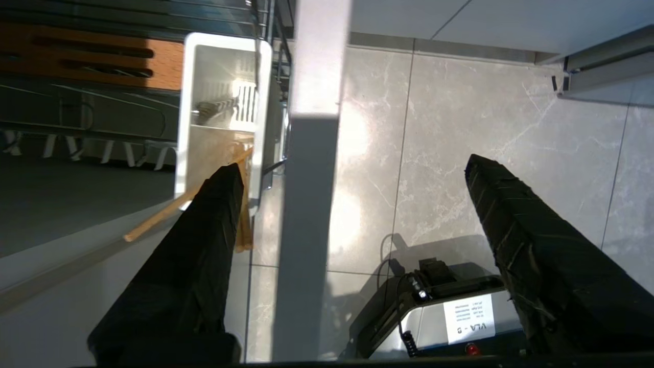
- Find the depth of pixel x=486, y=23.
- about 61.8 centimeters
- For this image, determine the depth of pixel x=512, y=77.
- about 84.3 centimeters
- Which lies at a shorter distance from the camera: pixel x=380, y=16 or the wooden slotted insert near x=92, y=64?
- the wooden slotted insert near x=92, y=64
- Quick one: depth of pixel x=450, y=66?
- about 83.4 centimeters
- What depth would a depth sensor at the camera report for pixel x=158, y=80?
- about 31.3 centimeters
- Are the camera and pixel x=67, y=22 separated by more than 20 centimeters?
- yes
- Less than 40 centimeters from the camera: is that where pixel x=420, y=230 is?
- no
